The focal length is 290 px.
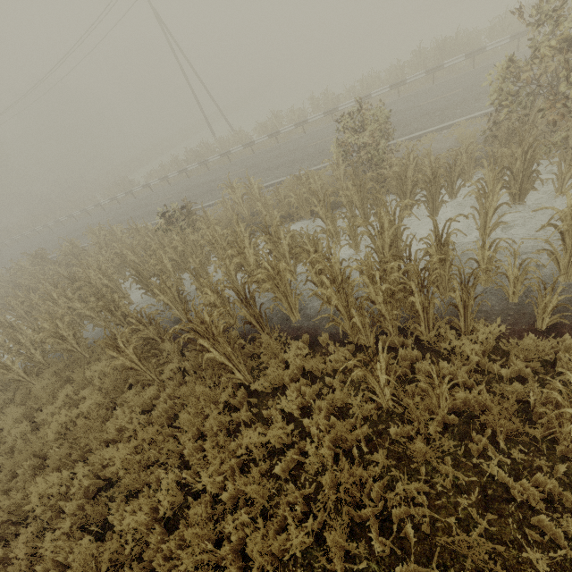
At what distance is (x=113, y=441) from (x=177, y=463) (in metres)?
1.92

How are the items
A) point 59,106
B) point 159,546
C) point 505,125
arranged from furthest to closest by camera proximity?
point 59,106 > point 505,125 > point 159,546

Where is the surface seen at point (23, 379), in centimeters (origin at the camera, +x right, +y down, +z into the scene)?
(-760, 270, 828)

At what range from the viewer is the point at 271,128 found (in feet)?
76.0

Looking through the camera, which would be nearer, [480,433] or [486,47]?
[480,433]

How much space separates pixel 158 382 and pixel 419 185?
26.7ft

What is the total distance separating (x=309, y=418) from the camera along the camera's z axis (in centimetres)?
497

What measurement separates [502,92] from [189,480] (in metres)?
11.4

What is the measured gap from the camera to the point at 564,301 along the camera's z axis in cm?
487

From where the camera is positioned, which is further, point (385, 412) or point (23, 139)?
point (23, 139)

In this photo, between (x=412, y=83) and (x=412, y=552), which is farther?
(x=412, y=83)

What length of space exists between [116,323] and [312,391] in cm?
629

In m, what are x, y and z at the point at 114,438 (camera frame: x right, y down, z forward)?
(-3.52, 3.13, 5.88)

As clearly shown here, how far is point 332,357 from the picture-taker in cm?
547

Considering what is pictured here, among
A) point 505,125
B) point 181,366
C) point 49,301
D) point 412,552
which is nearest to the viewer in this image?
point 412,552

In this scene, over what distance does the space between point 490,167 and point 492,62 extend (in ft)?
45.9

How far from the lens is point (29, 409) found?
7672mm

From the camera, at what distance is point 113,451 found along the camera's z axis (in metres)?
5.62

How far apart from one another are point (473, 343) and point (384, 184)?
6.18 metres
